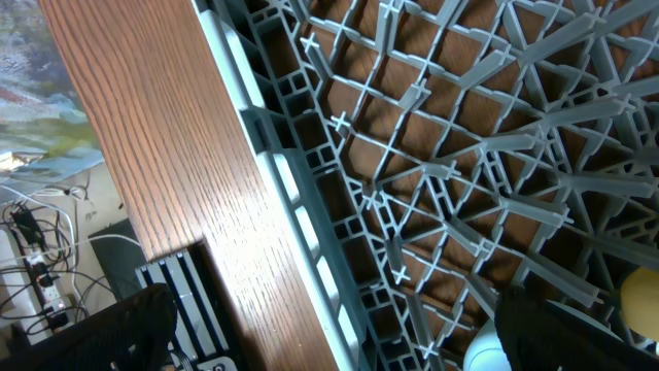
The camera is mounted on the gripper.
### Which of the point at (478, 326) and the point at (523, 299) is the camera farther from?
The point at (478, 326)

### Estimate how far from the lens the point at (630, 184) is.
Roughly 25.2 centimetres

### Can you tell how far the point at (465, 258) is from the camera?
Roughly 29.8 centimetres

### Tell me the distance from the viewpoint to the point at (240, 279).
Roughly 33.2 centimetres

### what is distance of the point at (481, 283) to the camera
Roughly 29.3 centimetres

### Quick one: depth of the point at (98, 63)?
Roughly 33.1 centimetres

